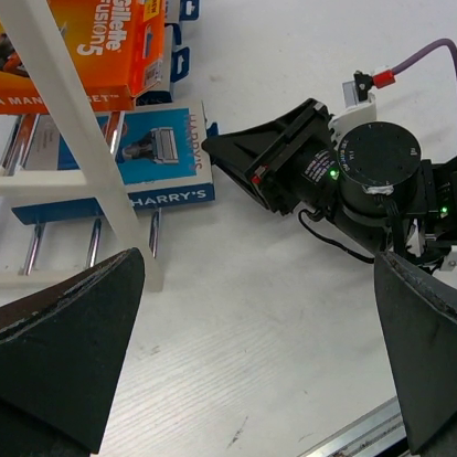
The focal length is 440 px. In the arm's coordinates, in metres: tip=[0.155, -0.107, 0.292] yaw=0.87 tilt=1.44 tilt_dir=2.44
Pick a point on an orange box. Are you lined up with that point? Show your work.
Orange box: at (114, 32)
Going straight down, the gripper lands at: (248, 390)
Gap right in the image ≈ -0.107 m
Gap up in the image ≈ 0.196 m
Image right, in the arm's axes = (cos(yaw), sin(yaw)) = (cos(0.87), sin(0.87)) = (0.645, 0.764)
Image up, in the arm's axes = (-sin(yaw), cos(yaw)) = (-0.764, 0.645)
Move = gap right × image right + gap up × image up = -0.107 × (0.645, 0.764) + 0.196 × (-0.764, 0.645) = (-0.219, 0.045) m
Goal = tip + move = (0.155, -0.107) + (-0.219, 0.045) = (-0.064, -0.062) m
Distance to move = √((-0.219)² + 0.045²) = 0.224 m
Lined up (within 0.02 m)? 0.224 ≥ 0.02, so no
